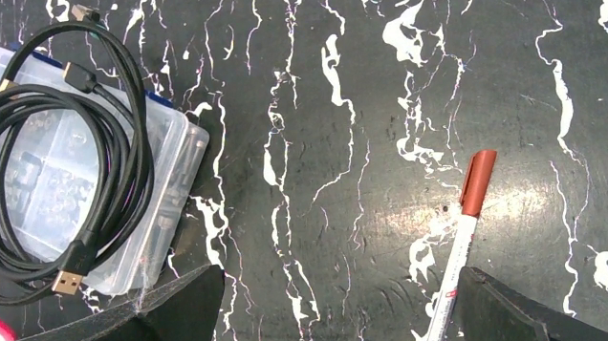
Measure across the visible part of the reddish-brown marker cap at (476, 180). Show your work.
Actual size ~ 4.1 cm
Edges: (467, 214), (485, 150)
Apparent size = sqrt((485 - 467)**2 + (214 - 150)**2) = 66 px
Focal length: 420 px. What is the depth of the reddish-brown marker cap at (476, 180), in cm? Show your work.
Distance = focal length * actual size / apparent size = 420 * 4.1 / 66 = 26.1 cm
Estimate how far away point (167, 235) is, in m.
0.308
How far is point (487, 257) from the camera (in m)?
0.256
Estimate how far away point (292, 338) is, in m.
0.286
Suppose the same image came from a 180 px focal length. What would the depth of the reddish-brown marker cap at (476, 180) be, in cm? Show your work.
Distance = focal length * actual size / apparent size = 180 * 4.1 / 66 = 11.2 cm
